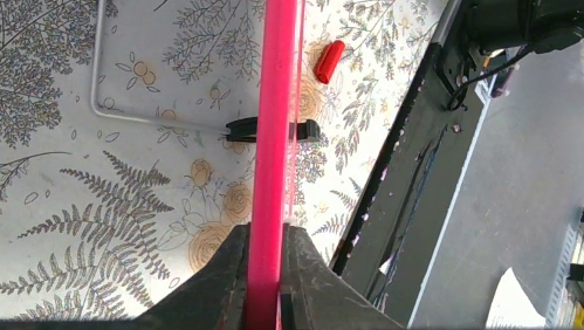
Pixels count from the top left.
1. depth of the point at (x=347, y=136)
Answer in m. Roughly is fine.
~0.46 m.
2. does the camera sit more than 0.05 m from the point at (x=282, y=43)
Yes.
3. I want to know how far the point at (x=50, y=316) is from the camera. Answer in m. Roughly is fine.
~0.28 m.
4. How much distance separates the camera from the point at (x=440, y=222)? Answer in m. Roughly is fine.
~0.56 m.
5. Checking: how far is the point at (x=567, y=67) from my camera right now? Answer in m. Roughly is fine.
~0.83 m.
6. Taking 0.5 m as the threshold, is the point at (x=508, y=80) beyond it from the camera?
Yes.
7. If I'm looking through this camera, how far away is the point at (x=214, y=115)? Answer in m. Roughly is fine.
~0.36 m.
